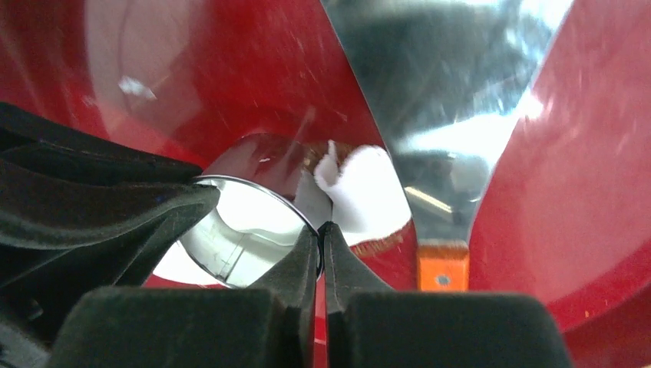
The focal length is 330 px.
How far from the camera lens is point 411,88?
0.115 m

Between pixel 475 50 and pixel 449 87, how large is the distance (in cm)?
1.4

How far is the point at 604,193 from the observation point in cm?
12.5

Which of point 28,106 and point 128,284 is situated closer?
point 128,284

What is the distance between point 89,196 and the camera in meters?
0.077

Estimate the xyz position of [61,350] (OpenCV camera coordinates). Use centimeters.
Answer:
(-2.5, 1.5, 3.1)

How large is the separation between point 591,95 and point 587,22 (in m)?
0.023

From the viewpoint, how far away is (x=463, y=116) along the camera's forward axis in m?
0.117

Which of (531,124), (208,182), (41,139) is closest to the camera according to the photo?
(41,139)

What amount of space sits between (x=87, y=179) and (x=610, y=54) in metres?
0.154

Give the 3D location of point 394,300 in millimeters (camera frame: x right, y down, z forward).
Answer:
(7, 11, 34)

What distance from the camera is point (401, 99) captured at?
0.119m

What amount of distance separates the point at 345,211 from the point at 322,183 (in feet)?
0.058

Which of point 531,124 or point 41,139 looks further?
point 531,124

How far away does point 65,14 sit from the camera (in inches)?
5.19

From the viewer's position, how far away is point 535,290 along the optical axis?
0.543ft

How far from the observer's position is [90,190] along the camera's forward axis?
0.262 feet
